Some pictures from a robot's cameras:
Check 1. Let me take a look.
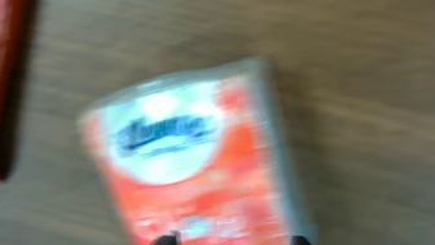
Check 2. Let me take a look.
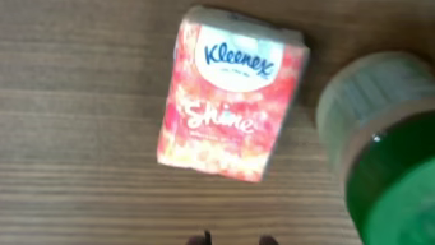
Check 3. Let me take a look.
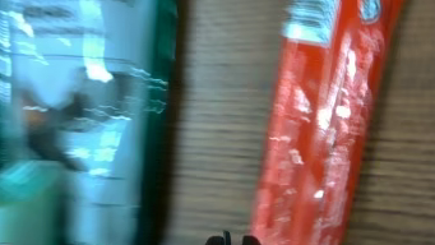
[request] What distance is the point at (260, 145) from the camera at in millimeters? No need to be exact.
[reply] 135 mm
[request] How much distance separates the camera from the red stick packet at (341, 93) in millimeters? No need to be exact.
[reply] 114 mm
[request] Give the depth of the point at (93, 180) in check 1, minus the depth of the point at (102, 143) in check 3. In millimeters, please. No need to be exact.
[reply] 23 mm
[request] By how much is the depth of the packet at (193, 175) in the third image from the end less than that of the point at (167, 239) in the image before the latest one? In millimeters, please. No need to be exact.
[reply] 143 mm
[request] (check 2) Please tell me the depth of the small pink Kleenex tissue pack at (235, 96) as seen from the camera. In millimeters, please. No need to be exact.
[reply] 180 mm
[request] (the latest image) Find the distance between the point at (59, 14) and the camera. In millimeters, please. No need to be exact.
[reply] 140 mm
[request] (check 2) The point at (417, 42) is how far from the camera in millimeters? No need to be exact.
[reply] 196 mm
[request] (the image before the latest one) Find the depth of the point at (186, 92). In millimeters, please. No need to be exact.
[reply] 181 mm
